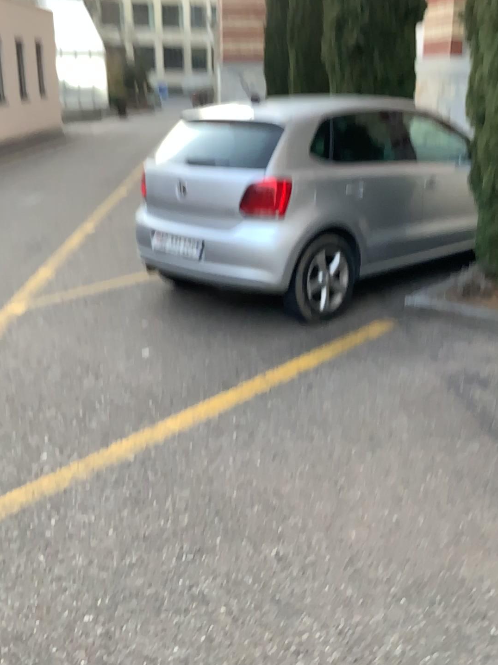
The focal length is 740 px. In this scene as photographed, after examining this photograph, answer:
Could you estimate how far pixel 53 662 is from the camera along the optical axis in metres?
2.12

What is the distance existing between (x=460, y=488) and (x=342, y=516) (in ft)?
1.67

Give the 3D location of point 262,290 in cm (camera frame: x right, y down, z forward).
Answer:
(8, -26, 461)

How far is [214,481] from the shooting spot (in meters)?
3.01

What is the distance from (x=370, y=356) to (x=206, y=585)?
1939 millimetres

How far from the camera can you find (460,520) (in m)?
2.71

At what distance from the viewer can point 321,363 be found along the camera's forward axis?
396 cm

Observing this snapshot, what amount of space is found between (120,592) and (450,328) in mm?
2691

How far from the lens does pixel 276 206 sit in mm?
4585

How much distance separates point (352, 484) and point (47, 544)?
45.5 inches

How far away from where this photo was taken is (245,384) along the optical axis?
12.2 ft

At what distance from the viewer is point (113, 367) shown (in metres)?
4.08

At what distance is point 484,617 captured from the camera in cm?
225

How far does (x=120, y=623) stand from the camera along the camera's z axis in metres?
2.27

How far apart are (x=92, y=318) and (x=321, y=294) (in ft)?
4.76

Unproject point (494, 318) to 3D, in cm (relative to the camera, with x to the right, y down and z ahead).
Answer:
(147, -8, 440)

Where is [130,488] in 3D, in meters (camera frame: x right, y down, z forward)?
(-0.47, 0.61, 2.99)
